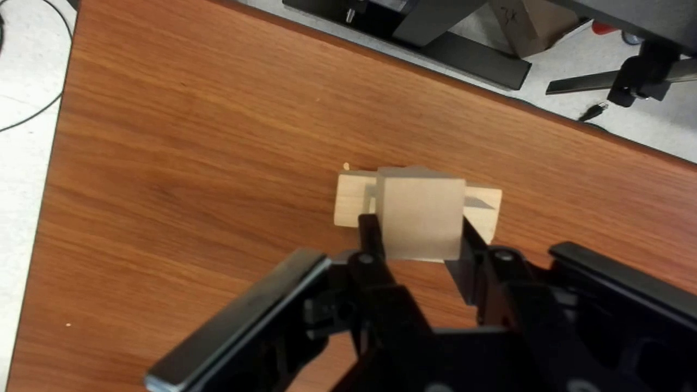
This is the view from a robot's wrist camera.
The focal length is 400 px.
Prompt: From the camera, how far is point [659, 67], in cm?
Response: 33.5 centimeters

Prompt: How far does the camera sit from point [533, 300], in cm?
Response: 9.7 centimeters

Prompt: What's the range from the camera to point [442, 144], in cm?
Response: 27.4 centimeters

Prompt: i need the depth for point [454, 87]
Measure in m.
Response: 0.267 meters

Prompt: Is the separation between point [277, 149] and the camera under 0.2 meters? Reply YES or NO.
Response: NO

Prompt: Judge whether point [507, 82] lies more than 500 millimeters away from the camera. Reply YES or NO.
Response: YES

